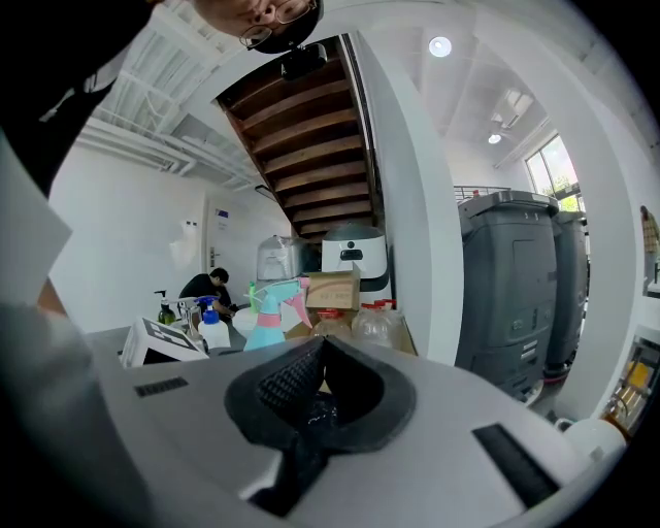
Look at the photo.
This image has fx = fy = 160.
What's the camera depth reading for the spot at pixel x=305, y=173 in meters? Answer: 1.72 m
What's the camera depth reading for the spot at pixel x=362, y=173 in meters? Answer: 1.57 m
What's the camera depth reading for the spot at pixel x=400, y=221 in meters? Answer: 0.85 m
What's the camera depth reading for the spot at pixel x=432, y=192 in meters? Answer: 0.37 m
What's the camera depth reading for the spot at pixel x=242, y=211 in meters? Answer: 2.83 m
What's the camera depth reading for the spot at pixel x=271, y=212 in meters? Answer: 3.59 m
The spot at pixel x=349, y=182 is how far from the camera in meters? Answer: 1.77 m
